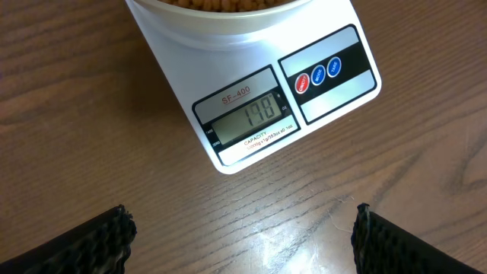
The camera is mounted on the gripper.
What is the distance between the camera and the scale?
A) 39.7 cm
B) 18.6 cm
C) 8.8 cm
B
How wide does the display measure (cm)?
1.9 cm
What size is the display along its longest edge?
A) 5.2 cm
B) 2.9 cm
A
